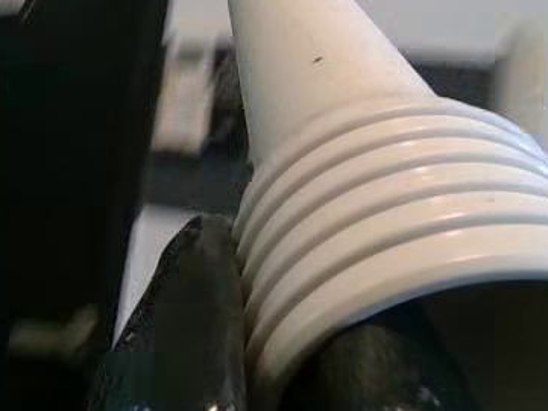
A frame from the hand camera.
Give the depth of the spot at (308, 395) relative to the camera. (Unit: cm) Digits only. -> 6.5
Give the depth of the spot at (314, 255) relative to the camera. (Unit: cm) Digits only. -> 6.7
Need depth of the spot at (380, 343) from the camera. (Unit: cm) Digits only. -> 6.2
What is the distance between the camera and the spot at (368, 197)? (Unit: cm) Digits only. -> 6.5
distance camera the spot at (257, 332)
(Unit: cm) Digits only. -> 6.8
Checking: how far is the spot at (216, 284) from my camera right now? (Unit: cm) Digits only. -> 6.5
